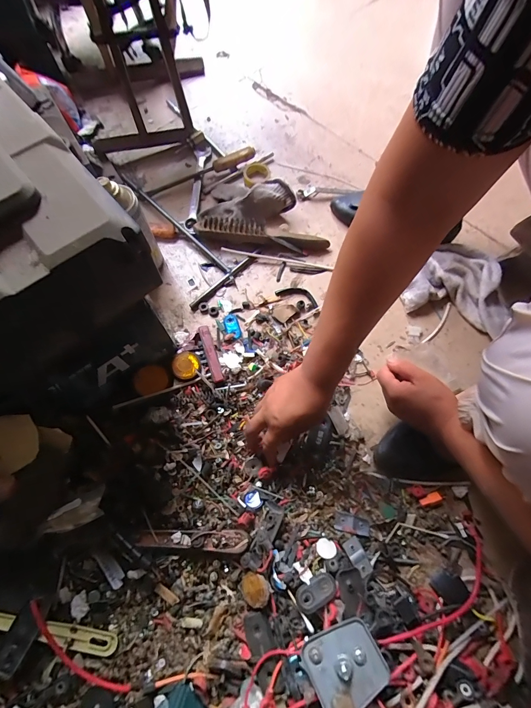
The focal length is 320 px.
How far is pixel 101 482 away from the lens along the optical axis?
1.414 ft

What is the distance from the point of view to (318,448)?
1.553 ft

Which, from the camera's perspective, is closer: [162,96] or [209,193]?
[209,193]

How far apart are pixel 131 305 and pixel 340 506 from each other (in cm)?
39.2

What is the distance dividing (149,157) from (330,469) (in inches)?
29.33

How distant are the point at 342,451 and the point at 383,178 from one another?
368 millimetres

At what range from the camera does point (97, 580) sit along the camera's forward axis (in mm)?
415

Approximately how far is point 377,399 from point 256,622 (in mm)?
344

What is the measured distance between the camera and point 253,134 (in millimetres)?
744

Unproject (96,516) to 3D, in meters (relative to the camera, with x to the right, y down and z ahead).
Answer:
(-0.212, 0.204, 0.400)

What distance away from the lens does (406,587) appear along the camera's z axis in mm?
421

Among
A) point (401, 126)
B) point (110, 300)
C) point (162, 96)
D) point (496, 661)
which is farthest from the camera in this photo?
point (162, 96)

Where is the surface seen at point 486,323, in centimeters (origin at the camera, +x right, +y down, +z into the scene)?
(38.2, -5.3, 55.0)

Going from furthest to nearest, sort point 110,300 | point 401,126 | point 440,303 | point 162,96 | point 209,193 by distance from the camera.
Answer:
point 162,96 → point 209,193 → point 440,303 → point 110,300 → point 401,126

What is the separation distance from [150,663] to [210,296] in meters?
0.520

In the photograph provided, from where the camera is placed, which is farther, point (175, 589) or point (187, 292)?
point (187, 292)

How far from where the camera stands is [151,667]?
0.388m

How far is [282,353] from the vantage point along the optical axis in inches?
21.04

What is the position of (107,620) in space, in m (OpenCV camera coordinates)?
(-0.199, 0.335, 0.401)

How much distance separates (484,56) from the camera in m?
0.184

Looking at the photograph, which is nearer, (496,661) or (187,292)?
(496,661)

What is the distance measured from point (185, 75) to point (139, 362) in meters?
0.806

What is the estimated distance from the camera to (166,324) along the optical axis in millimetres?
562
